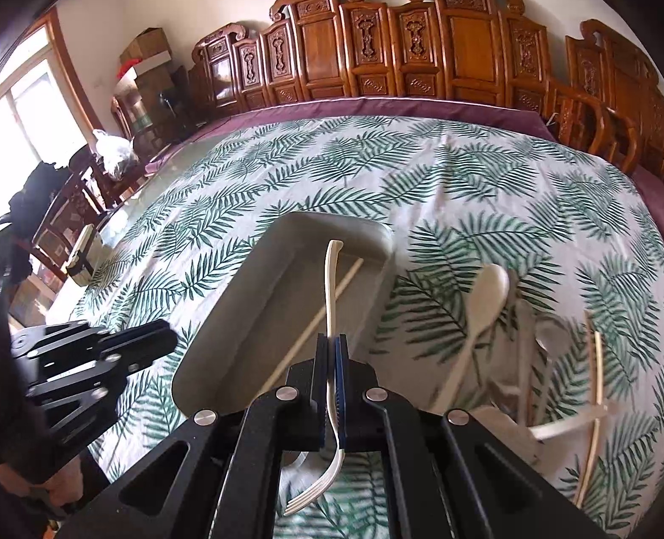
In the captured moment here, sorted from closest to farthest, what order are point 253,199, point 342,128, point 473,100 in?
point 253,199 < point 342,128 < point 473,100

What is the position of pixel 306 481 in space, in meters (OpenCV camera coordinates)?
(-0.019, 0.158, 0.147)

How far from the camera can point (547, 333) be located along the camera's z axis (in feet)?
0.558

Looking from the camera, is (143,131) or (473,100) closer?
(473,100)

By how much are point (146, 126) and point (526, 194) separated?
2.000 metres

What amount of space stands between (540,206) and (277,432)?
1.250 feet

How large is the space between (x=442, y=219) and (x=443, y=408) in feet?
0.671

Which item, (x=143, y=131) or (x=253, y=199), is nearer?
(x=253, y=199)

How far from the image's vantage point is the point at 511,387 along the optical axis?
155 mm

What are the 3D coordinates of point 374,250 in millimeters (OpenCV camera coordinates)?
(40, -18, 243)

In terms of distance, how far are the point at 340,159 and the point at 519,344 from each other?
1.222 ft

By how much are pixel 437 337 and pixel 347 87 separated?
123.7 cm

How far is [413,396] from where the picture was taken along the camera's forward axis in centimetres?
17.4

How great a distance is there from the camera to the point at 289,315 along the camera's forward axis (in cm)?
24.2

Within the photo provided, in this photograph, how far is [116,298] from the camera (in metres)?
0.330

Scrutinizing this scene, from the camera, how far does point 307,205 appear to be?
1.133 ft

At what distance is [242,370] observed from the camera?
0.216 meters

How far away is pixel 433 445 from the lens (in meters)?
0.062

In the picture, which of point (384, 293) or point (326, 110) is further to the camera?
point (326, 110)

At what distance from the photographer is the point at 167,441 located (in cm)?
5.1

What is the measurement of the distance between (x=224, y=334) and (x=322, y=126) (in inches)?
19.70

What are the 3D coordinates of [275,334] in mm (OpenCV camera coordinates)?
(-53, 60, 233)

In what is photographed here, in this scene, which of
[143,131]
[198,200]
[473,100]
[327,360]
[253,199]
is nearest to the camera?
[327,360]
